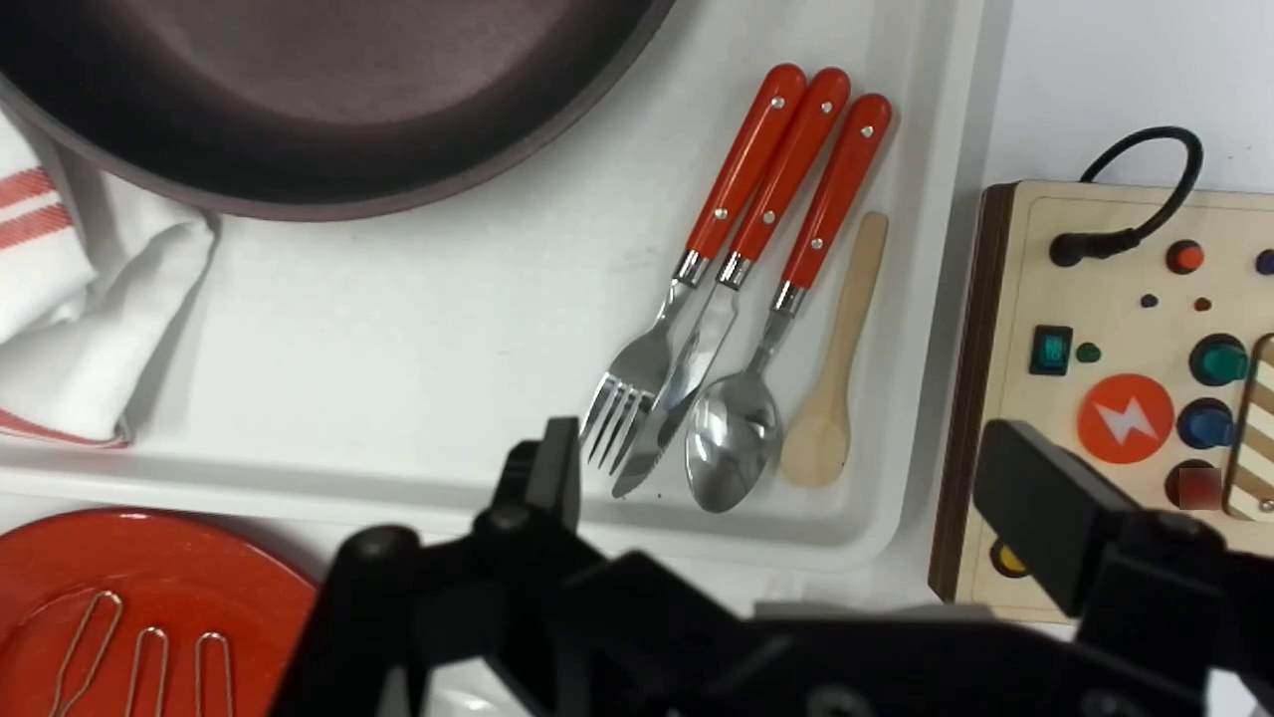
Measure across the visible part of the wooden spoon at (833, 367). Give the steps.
Actual size: about 12.7 cm
Opposite edges: (807, 488), (868, 213)
Size in pixels = sqrt((868 - 807)^2 + (488 - 213)^2) = 282 px
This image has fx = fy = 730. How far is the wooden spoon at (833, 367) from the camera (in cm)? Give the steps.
Distance = focal length * actual size / size in pixels = 730 * 12.7 / 282 = 32.9 cm
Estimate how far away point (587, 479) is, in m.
0.345
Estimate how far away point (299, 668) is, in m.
0.083
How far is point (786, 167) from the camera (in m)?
0.306
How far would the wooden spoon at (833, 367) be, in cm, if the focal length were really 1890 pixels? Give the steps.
Distance = focal length * actual size / size in pixels = 1890 * 12.7 / 282 = 85.1 cm
